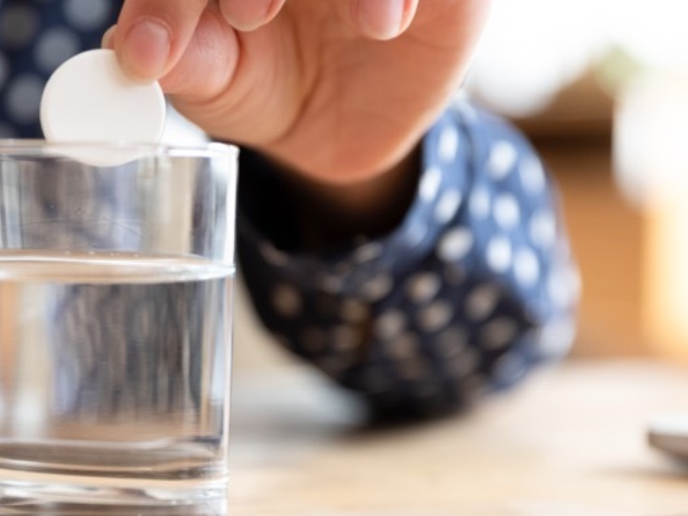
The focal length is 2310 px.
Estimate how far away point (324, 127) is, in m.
0.62
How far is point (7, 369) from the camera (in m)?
0.47
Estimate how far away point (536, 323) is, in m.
0.75
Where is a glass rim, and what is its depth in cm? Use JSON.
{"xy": [64, 148], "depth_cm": 45.5}
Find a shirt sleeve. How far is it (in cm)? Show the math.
Pixel: (424, 276)
Opposite edges: (259, 312), (568, 247)
Span in the image = √((568 − 259)² + (312 − 247)²) = 316 px
Actual span ≈ 9.9 cm
Distance from the camera = focal length × actual span / span in the image = 2310 × 9.9 / 316 = 72.4 cm
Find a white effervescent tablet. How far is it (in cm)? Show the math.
Pixel: (100, 102)
Opposite edges: (44, 94), (167, 114)
Span in the image = √((167 − 44)² + (114 − 94)²) = 125 px
Actual span ≈ 2.7 cm
Distance from the camera = focal length × actual span / span in the image = 2310 × 2.7 / 125 = 49.9 cm
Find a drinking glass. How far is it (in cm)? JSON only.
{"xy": [72, 346], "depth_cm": 46.3}
